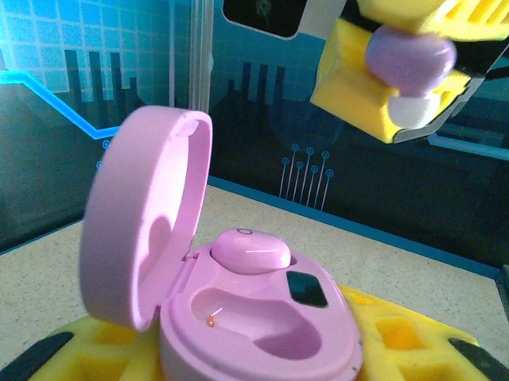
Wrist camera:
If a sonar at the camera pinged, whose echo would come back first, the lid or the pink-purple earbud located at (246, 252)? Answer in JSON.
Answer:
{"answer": "the lid"}
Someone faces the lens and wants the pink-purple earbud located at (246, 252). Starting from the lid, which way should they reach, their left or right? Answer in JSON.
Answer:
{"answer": "left"}
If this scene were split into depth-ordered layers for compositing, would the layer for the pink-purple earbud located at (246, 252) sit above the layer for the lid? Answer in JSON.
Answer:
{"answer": "no"}
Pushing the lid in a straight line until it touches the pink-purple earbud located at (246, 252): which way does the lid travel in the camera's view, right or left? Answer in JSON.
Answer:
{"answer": "right"}
